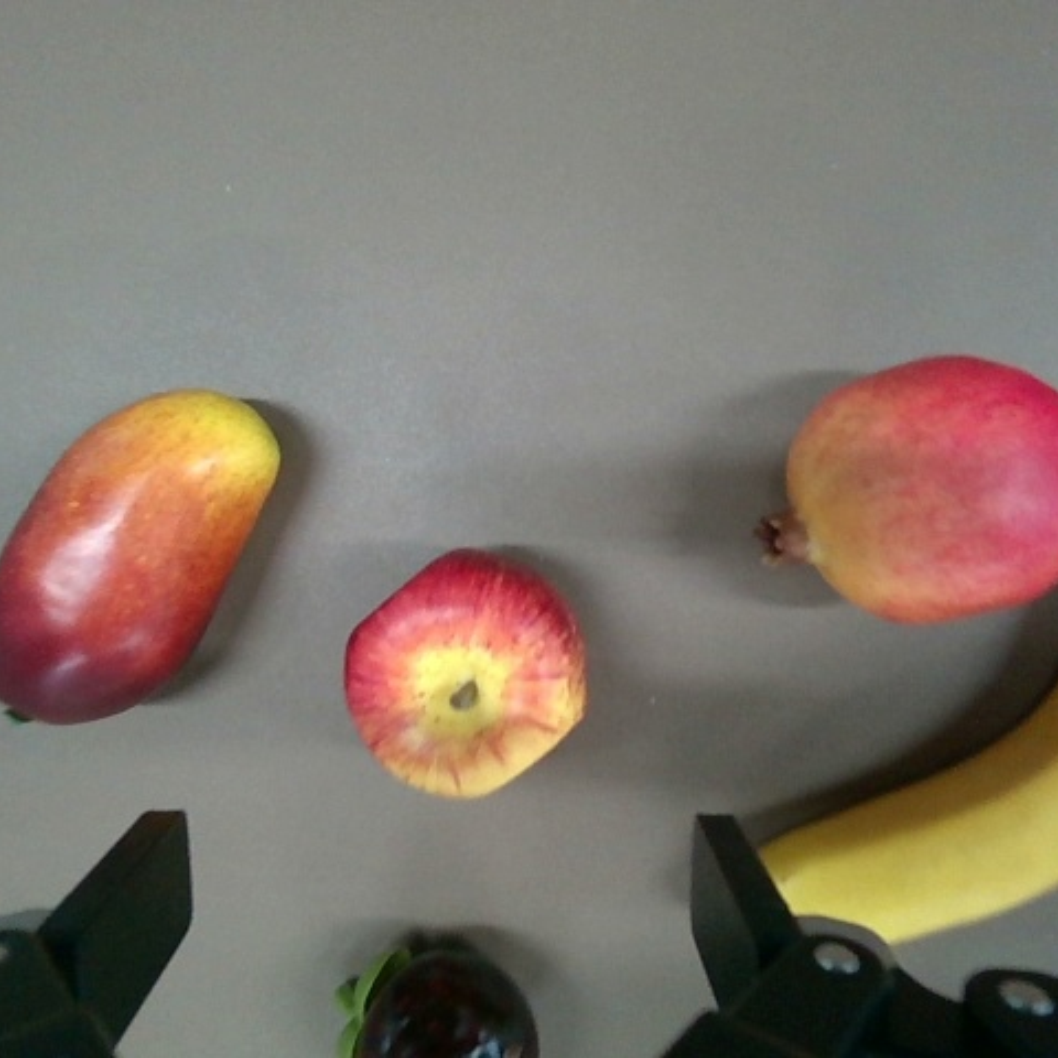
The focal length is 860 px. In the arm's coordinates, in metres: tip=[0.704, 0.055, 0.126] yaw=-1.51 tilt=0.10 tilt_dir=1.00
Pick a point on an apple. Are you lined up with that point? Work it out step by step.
Apple: pixel (466, 671)
Where the gripper would land: (477, 761)
Offset right in the picture ≈ -0.004 m
Offset up in the picture ≈ 0.024 m
Picture right, in the arm's axes = (cos(yaw), sin(yaw)) = (cos(-1.51), sin(-1.51)) = (0.061, -0.998)
Picture up, in the arm's axes = (-sin(yaw), cos(yaw)) = (0.998, 0.061)
Move = offset right × picture right + offset up × picture up = -0.004 × (0.061, -0.998) + 0.024 × (0.998, 0.061) = (0.024, 0.005) m
Goal = tip + move = (0.704, 0.055) + (0.024, 0.005) = (0.728, 0.060) m
Length of the move = √(0.024² + 0.005²) = 0.025 m
Lined up (within 0.02 m)? 0.025 ≥ 0.02, so no
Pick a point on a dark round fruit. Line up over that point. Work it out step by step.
Dark round fruit: pixel (450, 1003)
Where the gripper would land: (477, 761)
Offset right in the picture ≈ -0.013 m
Offset up in the picture ≈ -0.083 m
Picture right, in the arm's axes = (cos(yaw), sin(yaw)) = (cos(-1.51), sin(-1.51)) = (0.061, -0.998)
Picture up, in the arm's axes = (-sin(yaw), cos(yaw)) = (0.998, 0.061)
Move = offset right × picture right + offset up × picture up = -0.013 × (0.061, -0.998) + (-0.083) × (0.998, 0.061) = (-0.084, 0.008) m
Goal = tip + move = (0.704, 0.055) + (-0.084, 0.008) = (0.620, 0.063) m
Length of the move = √((-0.084)² + 0.008²) = 0.084 m
Lined up before the move (within 0.02 m)? 0.084 ≥ 0.02, so no
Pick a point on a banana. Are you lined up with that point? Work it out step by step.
Banana: pixel (1043, 805)
Where the gripper would land: (477, 761)
Offset right in the picture ≈ 0.161 m
Offset up in the picture ≈ -0.020 m
Picture right, in the arm's axes = (cos(yaw), sin(yaw)) = (cos(-1.51), sin(-1.51)) = (0.061, -0.998)
Picture up, in the arm's axes = (-sin(yaw), cos(yaw)) = (0.998, 0.061)
Move = offset right × picture right + offset up × picture up = 0.161 × (0.061, -0.998) + (-0.020) × (0.998, 0.061) = (-0.010, -0.162) m
Goal = tip + move = (0.704, 0.055) + (-0.010, -0.162) = (0.694, -0.107) m
Length of the move = √((-0.010)² + (-0.162)²) = 0.162 m
Lined up (within 0.02 m)? 0.162 ≥ 0.02, so no
